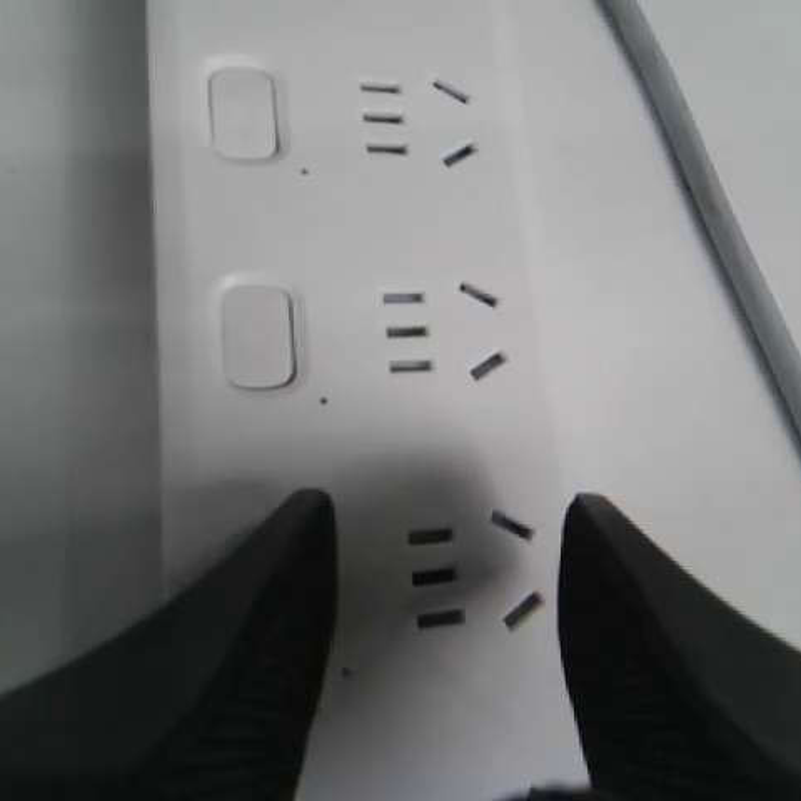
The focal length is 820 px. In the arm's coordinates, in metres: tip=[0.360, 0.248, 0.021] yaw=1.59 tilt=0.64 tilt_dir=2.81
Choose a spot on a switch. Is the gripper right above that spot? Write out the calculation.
Switch: at (241, 90)
Where the gripper would land: (432, 593)
Offset right in the image ≈ -0.034 m
Offset up in the image ≈ 0.082 m
Image right, in the arm's axes = (cos(yaw), sin(yaw)) = (cos(1.59), sin(1.59)) = (-0.019, 1.000)
Image up, in the arm's axes = (-sin(yaw), cos(yaw)) = (-1.000, -0.019)
Move = offset right × image right + offset up × image up = -0.034 × (-0.019, 1.000) + 0.082 × (-1.000, -0.019) = (-0.081, -0.036) m
Target = tip + move = (0.360, 0.248) + (-0.081, -0.036) = (0.279, 0.212) m
Distance to move = √((-0.081)² + (-0.036)²) = 0.089 m
Lined up (within 0.02 m)? 0.089 ≥ 0.02, so no
